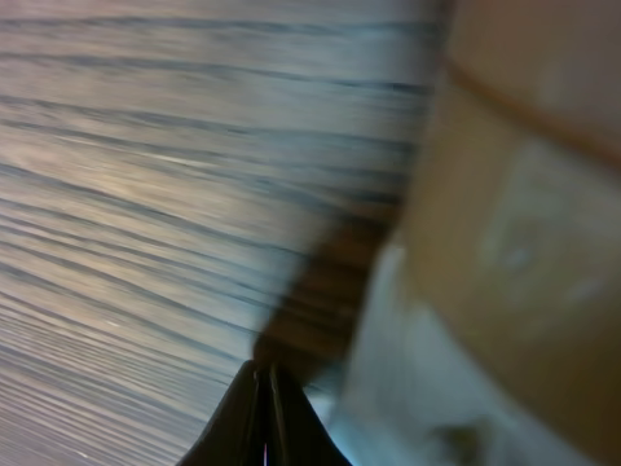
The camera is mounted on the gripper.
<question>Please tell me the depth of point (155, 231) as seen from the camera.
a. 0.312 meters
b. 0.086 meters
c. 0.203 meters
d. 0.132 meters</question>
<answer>b. 0.086 meters</answer>
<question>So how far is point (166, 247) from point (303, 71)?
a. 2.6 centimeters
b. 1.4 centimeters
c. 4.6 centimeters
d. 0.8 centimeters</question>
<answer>c. 4.6 centimeters</answer>
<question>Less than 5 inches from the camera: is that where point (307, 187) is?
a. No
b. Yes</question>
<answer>b. Yes</answer>
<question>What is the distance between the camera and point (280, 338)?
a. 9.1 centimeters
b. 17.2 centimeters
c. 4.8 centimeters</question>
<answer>a. 9.1 centimeters</answer>
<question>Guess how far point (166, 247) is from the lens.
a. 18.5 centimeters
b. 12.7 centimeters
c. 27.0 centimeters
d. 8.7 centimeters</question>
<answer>d. 8.7 centimeters</answer>
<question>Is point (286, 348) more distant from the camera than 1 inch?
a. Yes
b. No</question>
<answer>a. Yes</answer>
